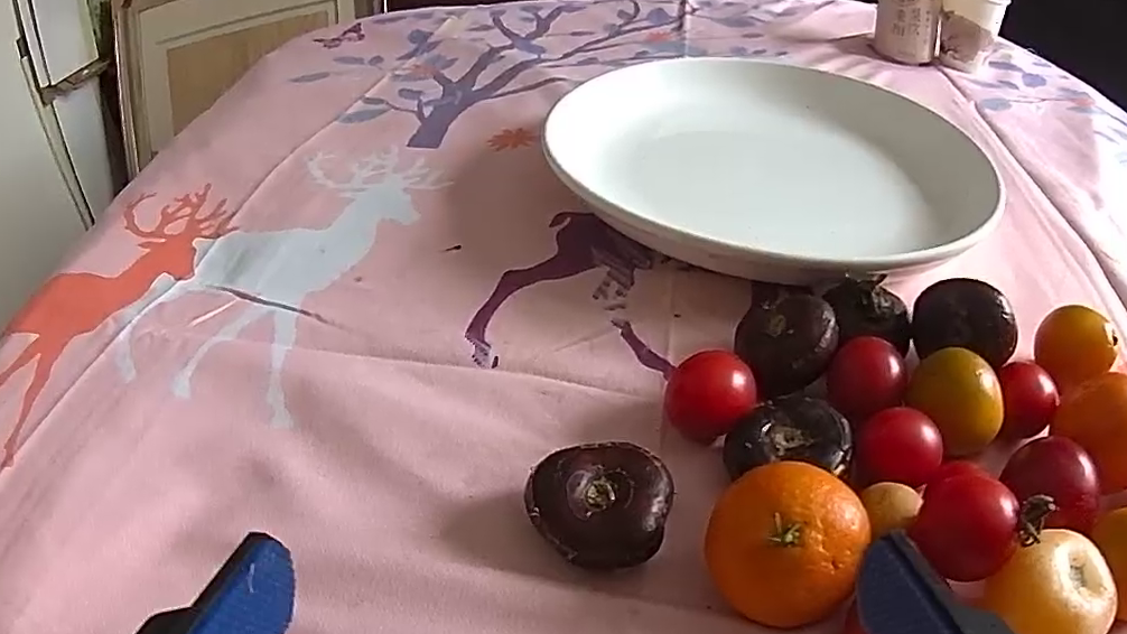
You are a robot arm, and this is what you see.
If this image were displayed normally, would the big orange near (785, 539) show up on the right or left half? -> right
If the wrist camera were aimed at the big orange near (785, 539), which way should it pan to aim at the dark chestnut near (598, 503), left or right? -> left
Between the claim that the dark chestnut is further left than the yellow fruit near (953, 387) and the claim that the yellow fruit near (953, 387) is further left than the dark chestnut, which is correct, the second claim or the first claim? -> the first claim
